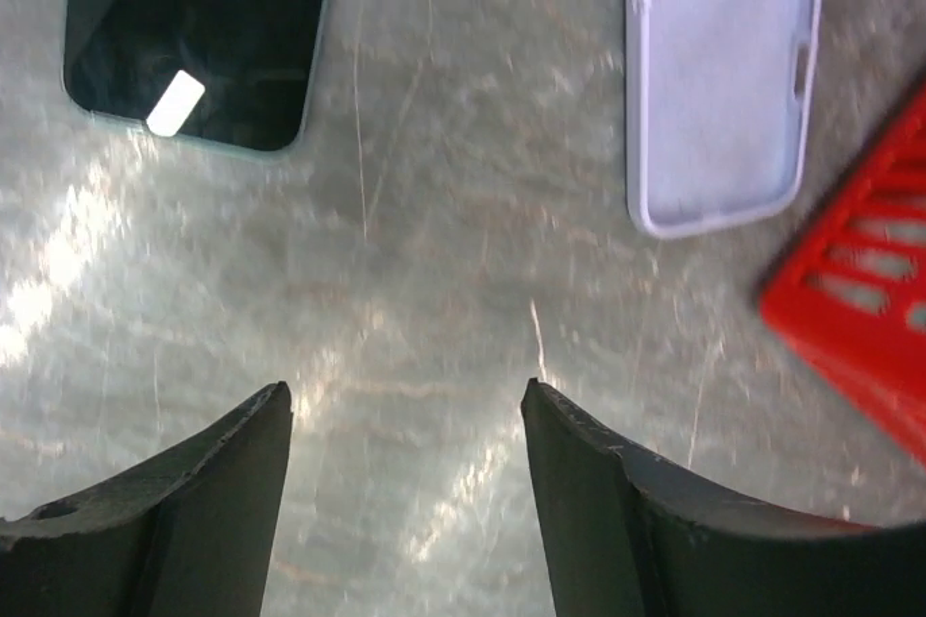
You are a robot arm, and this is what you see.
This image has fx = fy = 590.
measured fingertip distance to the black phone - 123 millimeters
